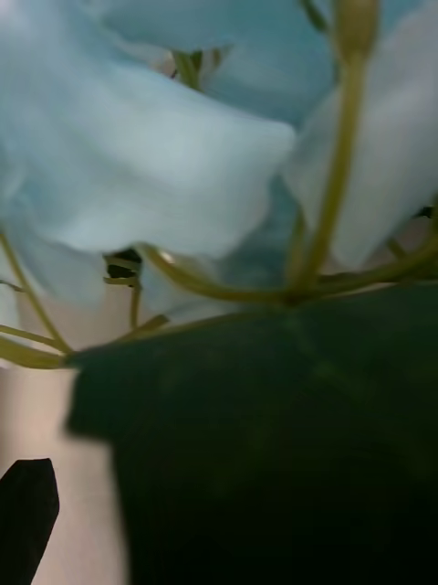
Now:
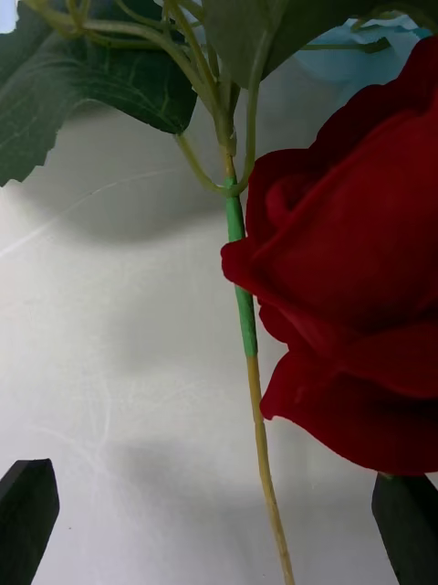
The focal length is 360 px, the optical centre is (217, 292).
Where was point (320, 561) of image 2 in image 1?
out of view
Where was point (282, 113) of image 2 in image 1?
out of view
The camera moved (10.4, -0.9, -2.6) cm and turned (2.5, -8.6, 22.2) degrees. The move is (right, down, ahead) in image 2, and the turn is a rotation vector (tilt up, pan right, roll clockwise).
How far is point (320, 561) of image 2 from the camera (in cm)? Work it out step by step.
Same point in image 1: out of view, so can't triangulate
Depth by eye ≈ 13.7 cm
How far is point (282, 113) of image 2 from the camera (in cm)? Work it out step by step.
Same point in image 1: out of view, so can't triangulate
Depth by eye ≈ 12.0 cm
